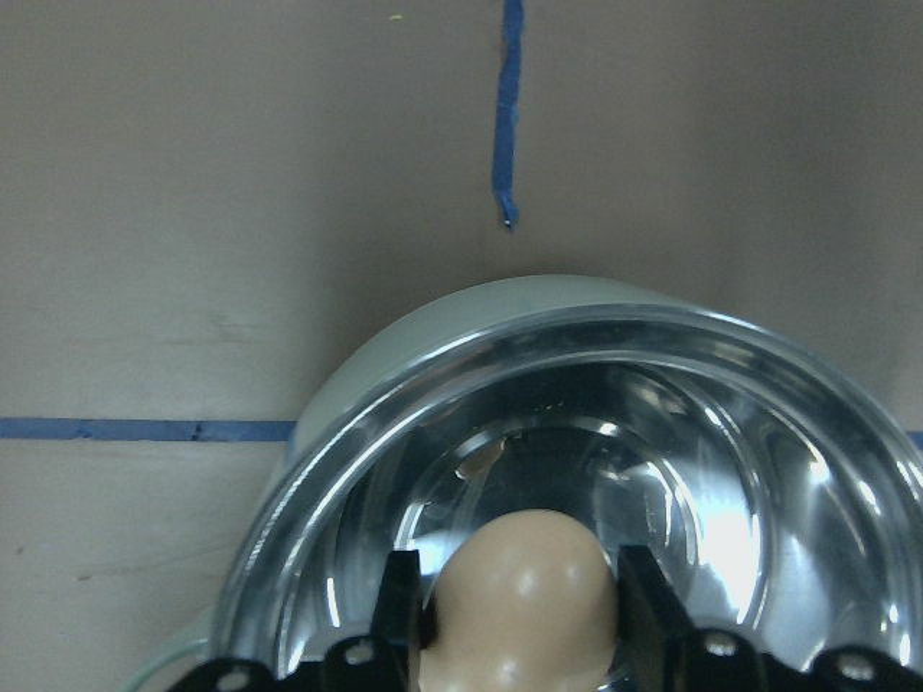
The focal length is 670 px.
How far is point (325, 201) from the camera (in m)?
0.311
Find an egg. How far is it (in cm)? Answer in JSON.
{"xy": [524, 604], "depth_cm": 13.8}
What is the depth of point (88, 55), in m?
0.296
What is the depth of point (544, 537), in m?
0.145
